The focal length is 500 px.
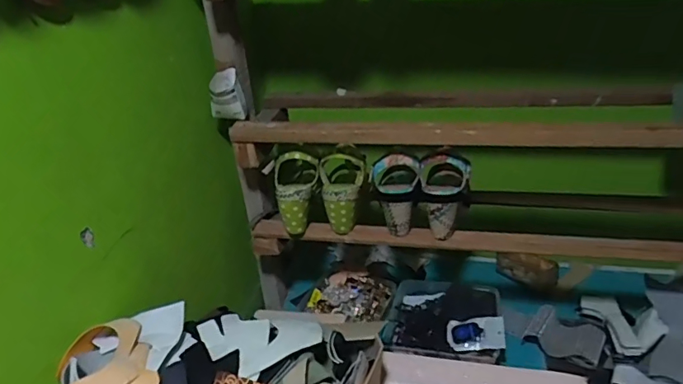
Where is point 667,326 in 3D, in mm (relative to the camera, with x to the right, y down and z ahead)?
(559, 231, 859)

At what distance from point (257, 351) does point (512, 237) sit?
46.4 centimetres

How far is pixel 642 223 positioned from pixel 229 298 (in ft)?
2.72

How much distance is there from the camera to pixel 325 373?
59.3 centimetres

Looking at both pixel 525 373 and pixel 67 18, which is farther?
pixel 525 373

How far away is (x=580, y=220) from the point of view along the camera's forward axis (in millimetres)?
1002

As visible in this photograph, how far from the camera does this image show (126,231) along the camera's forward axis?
688mm

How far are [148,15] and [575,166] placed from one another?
33.94 inches

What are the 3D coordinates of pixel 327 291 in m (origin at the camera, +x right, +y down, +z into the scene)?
(-0.028, 0.202, 1.021)

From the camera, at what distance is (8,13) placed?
0.50m

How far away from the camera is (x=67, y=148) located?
58.6 cm

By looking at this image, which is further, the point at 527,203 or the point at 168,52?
the point at 527,203

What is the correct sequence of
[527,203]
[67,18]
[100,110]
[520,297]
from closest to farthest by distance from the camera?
[67,18] → [100,110] → [527,203] → [520,297]

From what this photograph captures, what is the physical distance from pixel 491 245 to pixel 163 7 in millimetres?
648

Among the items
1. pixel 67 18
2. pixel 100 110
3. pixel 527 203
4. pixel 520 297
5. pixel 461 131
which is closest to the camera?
pixel 67 18

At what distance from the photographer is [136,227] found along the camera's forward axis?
70.8 centimetres

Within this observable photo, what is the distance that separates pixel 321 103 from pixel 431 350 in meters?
0.50

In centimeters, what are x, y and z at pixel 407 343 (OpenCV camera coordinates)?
(11.8, 27.3, 90.4)

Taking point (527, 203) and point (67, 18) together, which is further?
point (527, 203)

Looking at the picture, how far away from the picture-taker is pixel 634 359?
85.2 centimetres

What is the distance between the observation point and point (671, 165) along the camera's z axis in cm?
103.7

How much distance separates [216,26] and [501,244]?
1.976 feet

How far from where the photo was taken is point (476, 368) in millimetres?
729
